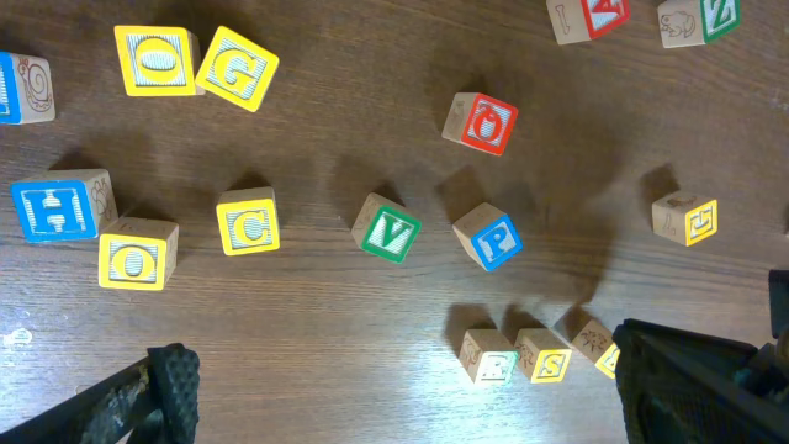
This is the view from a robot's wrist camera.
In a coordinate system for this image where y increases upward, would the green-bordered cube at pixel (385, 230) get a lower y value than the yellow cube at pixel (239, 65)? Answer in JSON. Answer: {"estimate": "yes"}
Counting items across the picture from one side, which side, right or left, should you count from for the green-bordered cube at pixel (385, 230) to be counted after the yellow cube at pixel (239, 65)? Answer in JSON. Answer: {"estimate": "left"}
